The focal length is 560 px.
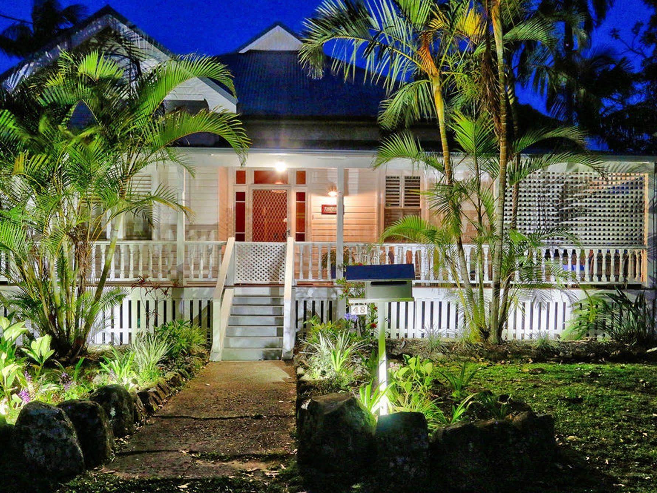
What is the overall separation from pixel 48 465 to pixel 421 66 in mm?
7015

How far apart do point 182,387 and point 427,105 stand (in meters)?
5.77

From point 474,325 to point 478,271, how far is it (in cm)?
86

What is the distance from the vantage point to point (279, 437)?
205 inches

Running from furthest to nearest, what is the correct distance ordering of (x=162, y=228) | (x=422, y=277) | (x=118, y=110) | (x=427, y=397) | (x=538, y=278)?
(x=162, y=228)
(x=422, y=277)
(x=538, y=278)
(x=118, y=110)
(x=427, y=397)

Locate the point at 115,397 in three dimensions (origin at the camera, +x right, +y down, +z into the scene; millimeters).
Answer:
(-1972, 1400, 5151)

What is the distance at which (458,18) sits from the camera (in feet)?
26.5

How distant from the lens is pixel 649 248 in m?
10.6

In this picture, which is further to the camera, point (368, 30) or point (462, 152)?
point (462, 152)

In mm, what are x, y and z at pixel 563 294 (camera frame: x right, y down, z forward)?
(4400, 900, 10425)

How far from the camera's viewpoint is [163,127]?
301 inches

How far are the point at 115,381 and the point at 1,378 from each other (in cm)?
122

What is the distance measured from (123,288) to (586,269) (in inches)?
338

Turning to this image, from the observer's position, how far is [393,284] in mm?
5219

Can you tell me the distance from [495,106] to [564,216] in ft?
11.8

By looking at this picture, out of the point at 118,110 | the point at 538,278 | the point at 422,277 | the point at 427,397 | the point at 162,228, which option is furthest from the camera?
the point at 162,228

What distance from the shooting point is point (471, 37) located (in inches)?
333

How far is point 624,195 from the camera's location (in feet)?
35.0

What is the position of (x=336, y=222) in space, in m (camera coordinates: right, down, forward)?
(0.19, -0.53, 12.63)

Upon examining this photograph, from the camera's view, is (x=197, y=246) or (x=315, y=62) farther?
(x=197, y=246)

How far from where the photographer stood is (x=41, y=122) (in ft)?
23.3

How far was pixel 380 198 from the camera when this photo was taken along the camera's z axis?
13.3 metres

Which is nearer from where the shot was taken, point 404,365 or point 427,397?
point 427,397
